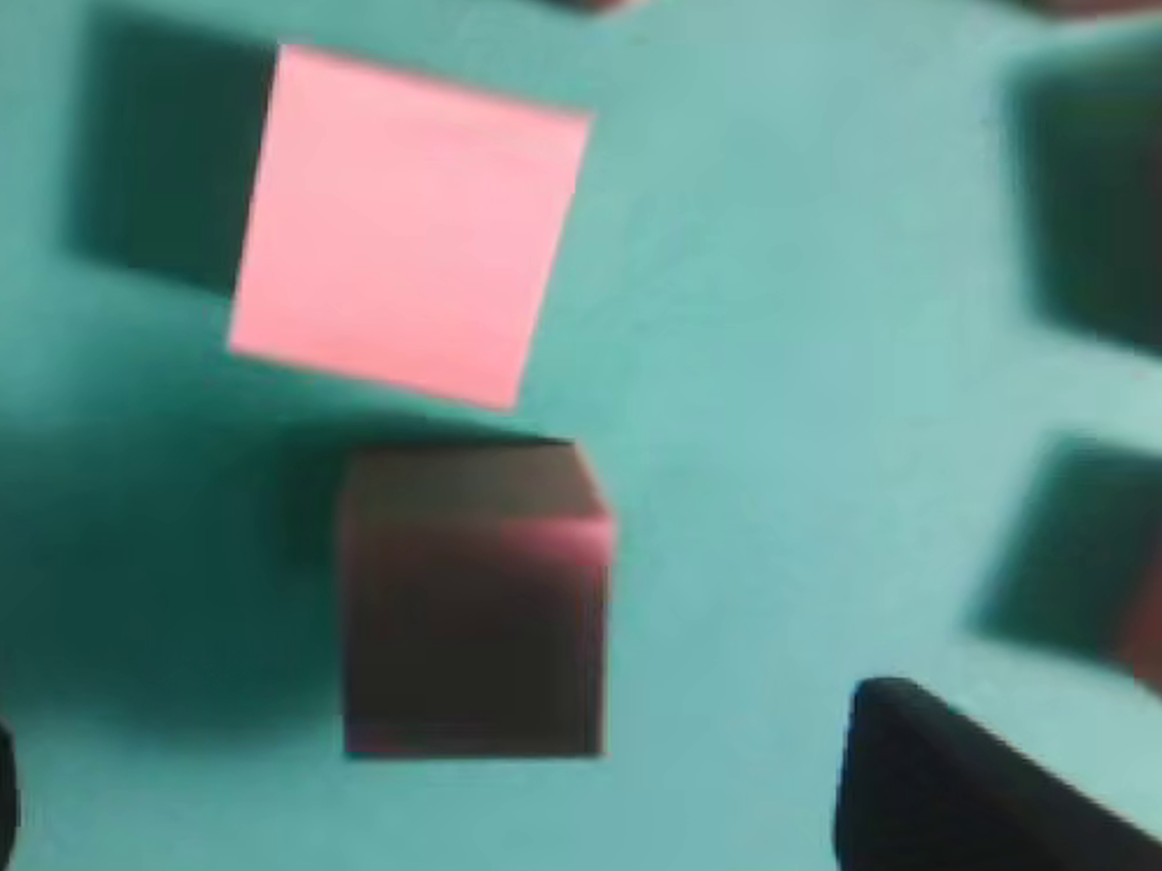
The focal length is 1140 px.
How wide should I open the fingers to get around the shadowed cube at column 473, row 606 (inches)? Roughly is fine. 1
Of the two, the green table at column 33, row 362 and the brightly lit cube at column 406, row 224, which one is farther back? green table
